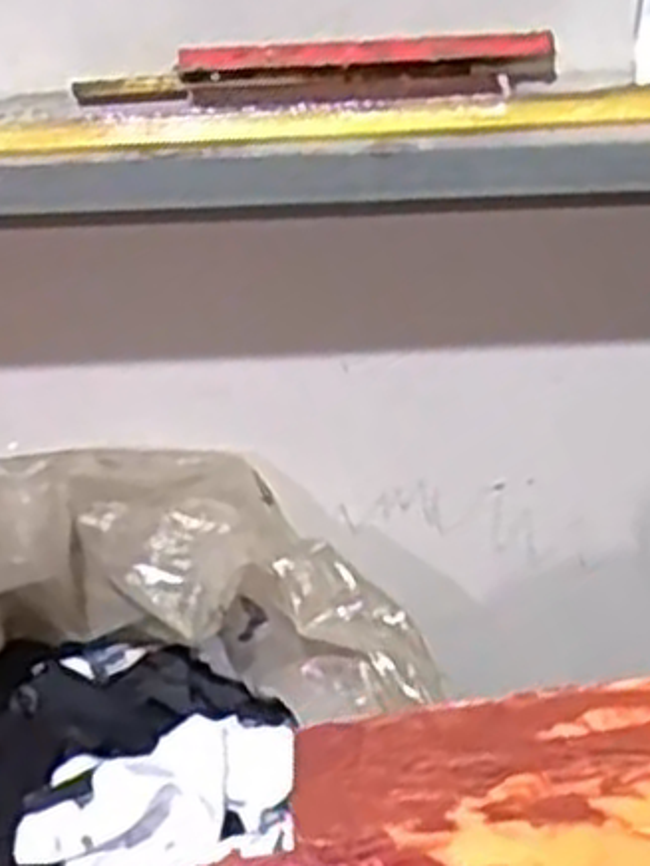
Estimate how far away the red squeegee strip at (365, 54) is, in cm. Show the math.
Opposite edges: (175, 59), (555, 54)
Physical span: about 19.5 cm
Span in pixels = sqrt((555 - 175)^2 + (59 - 54)^2) = 380 px
Focal length: about 1370 px
Distance = focal length * physical span / span in pixels = 1370 * 19.5 / 380 = 70.3 cm
